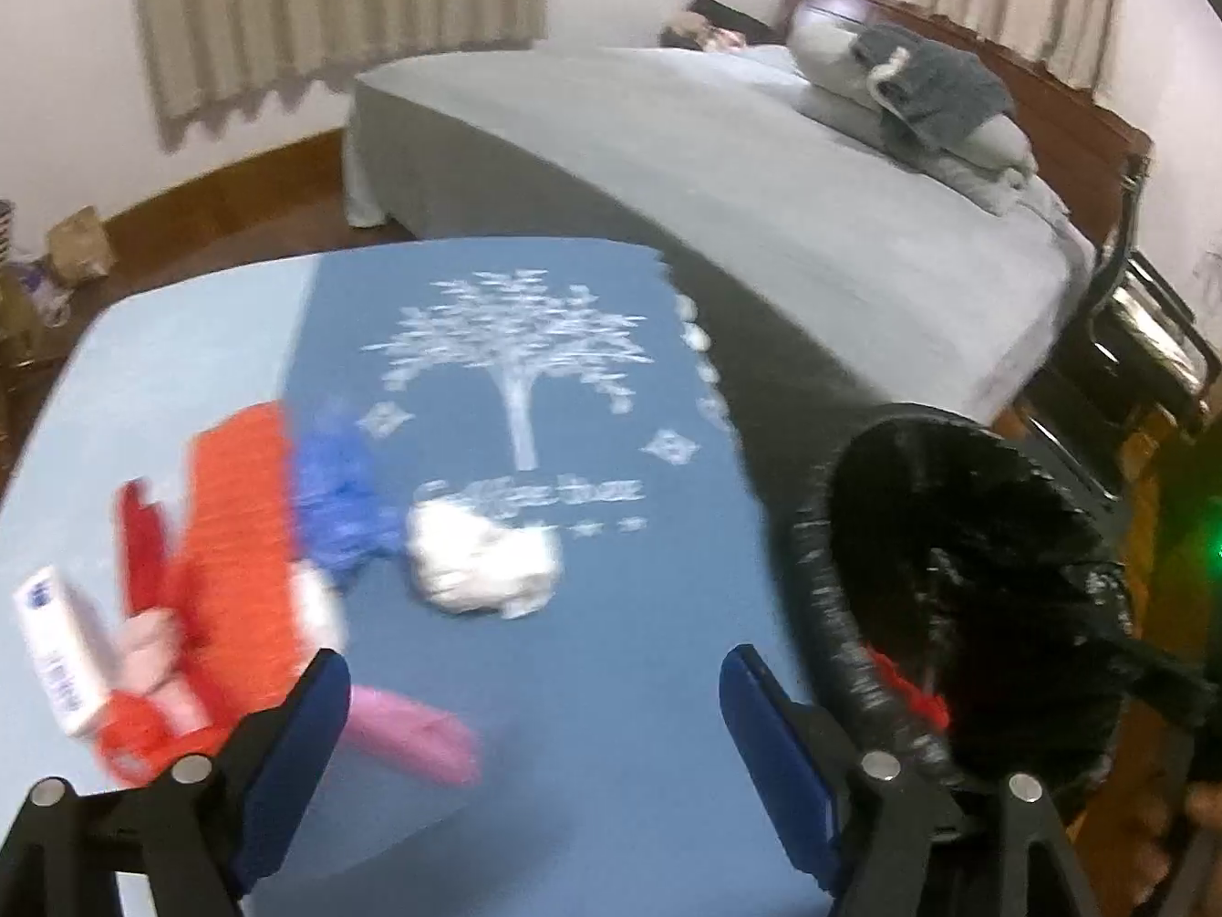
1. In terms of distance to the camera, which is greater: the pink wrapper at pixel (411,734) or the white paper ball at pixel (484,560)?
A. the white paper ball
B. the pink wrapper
A. the white paper ball
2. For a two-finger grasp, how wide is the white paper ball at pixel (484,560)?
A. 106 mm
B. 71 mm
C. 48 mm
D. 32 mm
C. 48 mm
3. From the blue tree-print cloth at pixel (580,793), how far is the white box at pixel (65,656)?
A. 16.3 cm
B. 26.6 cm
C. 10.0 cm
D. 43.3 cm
B. 26.6 cm
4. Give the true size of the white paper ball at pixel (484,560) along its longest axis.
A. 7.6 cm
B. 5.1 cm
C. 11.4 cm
A. 7.6 cm
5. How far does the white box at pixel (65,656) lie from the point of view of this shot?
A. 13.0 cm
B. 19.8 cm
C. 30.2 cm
B. 19.8 cm
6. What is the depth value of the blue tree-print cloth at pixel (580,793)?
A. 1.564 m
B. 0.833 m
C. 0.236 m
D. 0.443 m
C. 0.236 m
